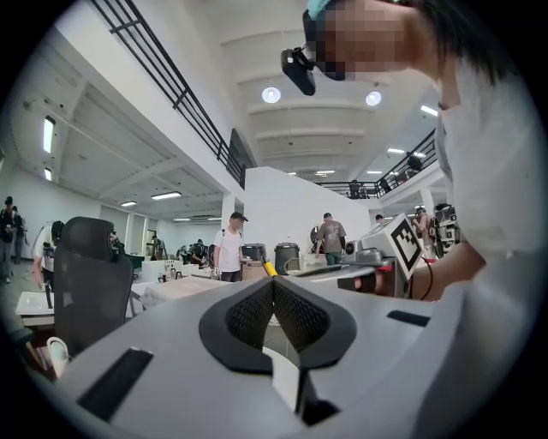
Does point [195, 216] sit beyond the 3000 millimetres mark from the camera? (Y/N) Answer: Y
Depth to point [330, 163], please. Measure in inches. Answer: 247.6 inches
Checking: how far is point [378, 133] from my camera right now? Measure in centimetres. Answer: 392.9 centimetres
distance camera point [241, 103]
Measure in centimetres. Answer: 349.8 centimetres
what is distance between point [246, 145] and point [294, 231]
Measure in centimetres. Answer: 377.9 centimetres
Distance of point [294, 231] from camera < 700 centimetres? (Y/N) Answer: Y
